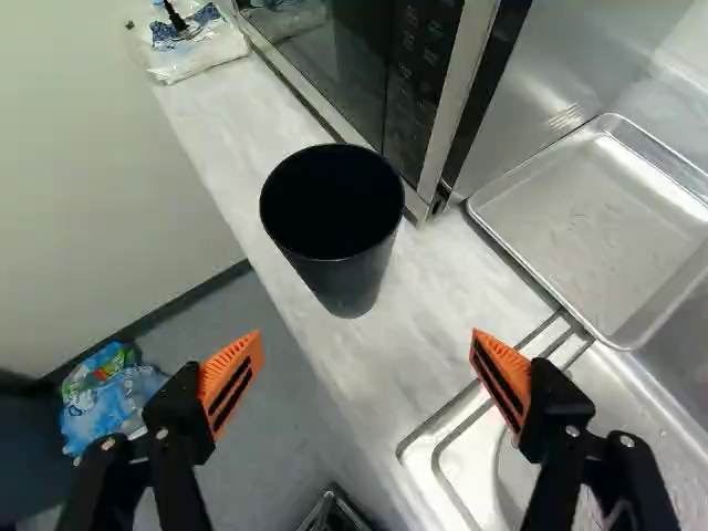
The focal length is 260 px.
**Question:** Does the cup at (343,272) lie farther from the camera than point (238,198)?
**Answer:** Nope.

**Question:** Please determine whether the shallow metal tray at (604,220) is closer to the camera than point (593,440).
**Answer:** Nope.

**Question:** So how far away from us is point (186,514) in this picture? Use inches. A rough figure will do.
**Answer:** ~3 inches.

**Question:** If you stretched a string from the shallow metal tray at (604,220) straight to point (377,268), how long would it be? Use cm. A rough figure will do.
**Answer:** ~35 centimetres.

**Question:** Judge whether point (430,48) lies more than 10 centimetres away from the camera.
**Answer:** Yep.

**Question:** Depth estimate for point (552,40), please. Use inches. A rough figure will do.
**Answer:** ~7 inches.

